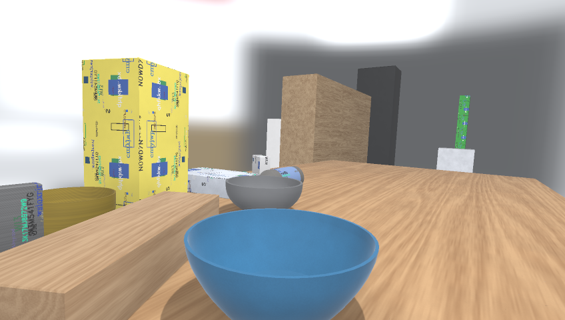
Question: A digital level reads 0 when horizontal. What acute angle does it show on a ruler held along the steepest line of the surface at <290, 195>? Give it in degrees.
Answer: 81 deg

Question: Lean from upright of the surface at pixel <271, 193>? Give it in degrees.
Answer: 4 deg

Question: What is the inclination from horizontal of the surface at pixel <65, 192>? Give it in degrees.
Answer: 89 deg

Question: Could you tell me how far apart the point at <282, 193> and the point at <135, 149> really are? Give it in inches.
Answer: 7 inches

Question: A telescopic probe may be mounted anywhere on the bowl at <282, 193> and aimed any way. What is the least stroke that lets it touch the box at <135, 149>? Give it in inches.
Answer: 2 inches

